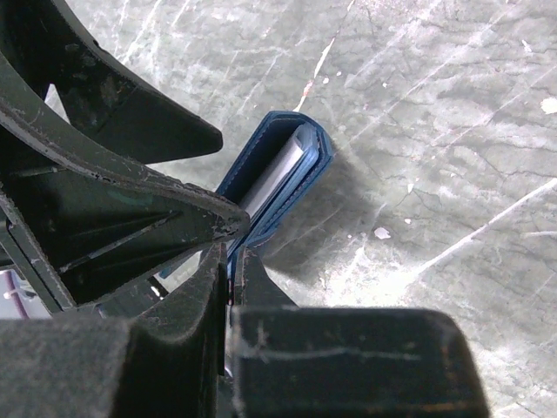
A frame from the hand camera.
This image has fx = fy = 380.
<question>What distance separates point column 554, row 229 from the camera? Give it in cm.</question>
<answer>17.4 cm.</answer>
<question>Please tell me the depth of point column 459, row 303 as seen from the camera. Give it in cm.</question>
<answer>19.3 cm.</answer>
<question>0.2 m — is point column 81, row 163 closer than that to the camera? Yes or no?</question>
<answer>Yes.</answer>
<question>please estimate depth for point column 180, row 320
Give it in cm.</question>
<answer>7.6 cm.</answer>
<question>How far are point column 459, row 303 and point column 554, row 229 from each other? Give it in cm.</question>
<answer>5.3 cm.</answer>
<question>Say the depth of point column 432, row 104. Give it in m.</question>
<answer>0.199 m.</answer>
